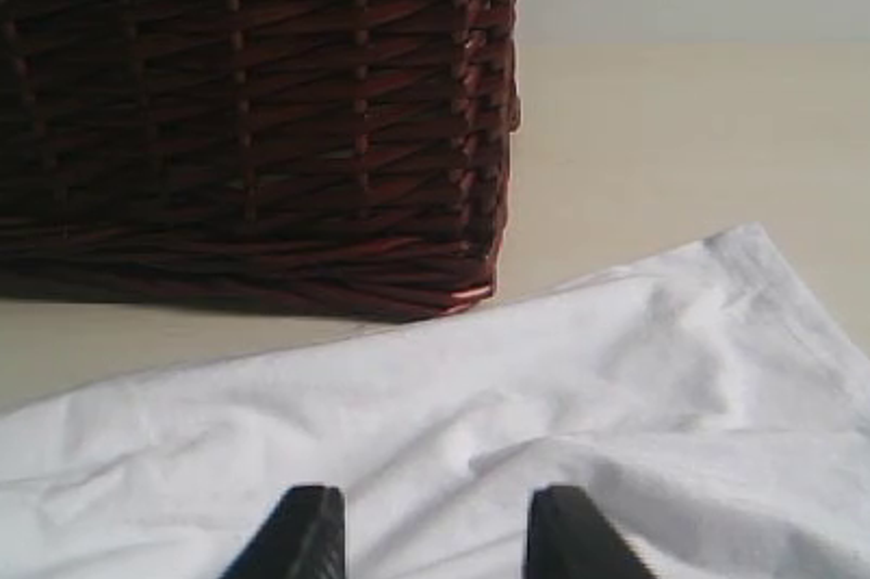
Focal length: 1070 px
In camera coordinates, the shirt @ (608, 417) has a depth of 38.7 cm.
The left/right displacement of the shirt @ (608, 417) relative to the tool tip is 6.8 cm to the right.
